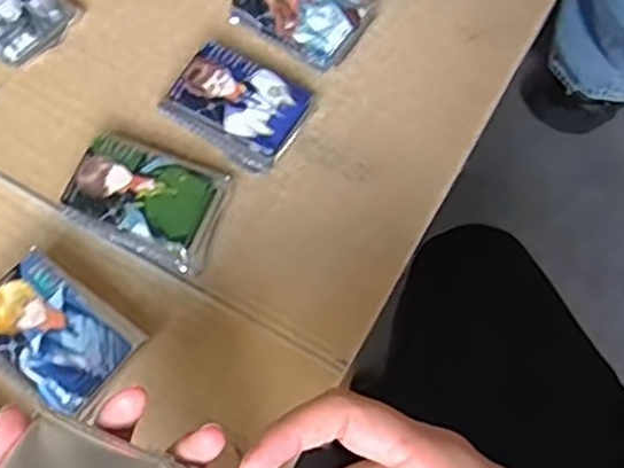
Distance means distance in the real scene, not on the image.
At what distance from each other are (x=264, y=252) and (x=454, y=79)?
0.617 feet

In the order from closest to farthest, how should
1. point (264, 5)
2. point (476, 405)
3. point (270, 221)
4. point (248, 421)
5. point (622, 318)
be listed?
point (248, 421)
point (270, 221)
point (264, 5)
point (476, 405)
point (622, 318)

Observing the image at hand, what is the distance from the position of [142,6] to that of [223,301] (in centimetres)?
23.9

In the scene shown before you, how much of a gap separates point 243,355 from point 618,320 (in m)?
0.993

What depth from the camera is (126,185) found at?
467mm

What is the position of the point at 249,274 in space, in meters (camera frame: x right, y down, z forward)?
(-0.039, 0.026, 0.467)

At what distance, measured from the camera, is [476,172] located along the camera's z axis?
127.8 centimetres

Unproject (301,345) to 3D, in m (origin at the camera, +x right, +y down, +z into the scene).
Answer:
(-0.007, 0.068, 0.447)

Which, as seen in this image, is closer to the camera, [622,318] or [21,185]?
[21,185]

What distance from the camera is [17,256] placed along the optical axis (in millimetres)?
458

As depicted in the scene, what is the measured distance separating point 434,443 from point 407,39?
347mm

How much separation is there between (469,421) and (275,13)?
43.8 centimetres

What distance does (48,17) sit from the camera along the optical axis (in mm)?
523

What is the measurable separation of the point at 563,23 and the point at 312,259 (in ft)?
3.147

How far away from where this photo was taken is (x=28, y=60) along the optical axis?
1.716ft

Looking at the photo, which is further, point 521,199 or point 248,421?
point 521,199

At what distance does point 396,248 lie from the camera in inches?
18.70

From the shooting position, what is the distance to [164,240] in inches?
18.12

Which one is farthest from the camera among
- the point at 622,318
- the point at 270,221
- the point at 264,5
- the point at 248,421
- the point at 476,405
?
the point at 622,318

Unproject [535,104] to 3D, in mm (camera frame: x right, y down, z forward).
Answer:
(409, -236, 1359)

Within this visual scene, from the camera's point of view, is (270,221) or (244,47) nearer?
(270,221)

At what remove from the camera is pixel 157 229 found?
460 mm

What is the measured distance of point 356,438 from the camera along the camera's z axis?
0.950 feet
